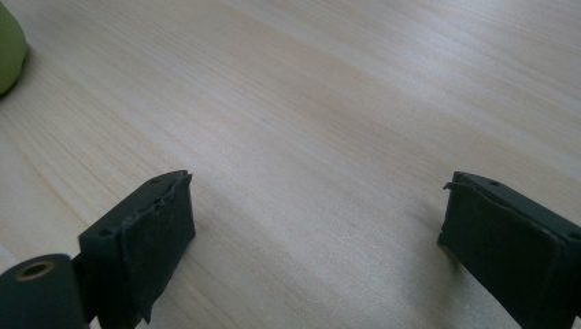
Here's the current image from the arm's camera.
The depth of the spot at 23,26 is fifteen centimetres.
The estimated depth of the spot at 295,113 from the camera is thirteen centimetres.
The distance from the camera to the spot at 151,167 comes out to eleven centimetres.
The range from the camera to the spot at 213,139 is twelve centimetres.
